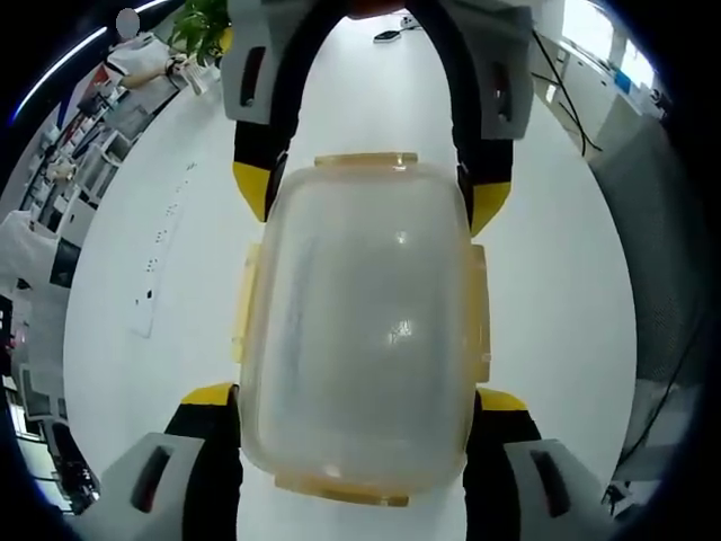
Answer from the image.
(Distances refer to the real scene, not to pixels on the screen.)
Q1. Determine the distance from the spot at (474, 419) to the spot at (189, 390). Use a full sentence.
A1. As the crow flies, the spot at (474, 419) to the spot at (189, 390) is 23.6 centimeters.

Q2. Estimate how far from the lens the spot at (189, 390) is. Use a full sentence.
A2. The depth of the spot at (189, 390) is 17.0 centimeters.

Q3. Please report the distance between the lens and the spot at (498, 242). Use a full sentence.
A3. From the lens, the spot at (498, 242) is about 17.3 centimeters away.

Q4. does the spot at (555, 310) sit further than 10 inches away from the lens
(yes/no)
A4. no

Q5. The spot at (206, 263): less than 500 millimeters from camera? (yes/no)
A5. yes

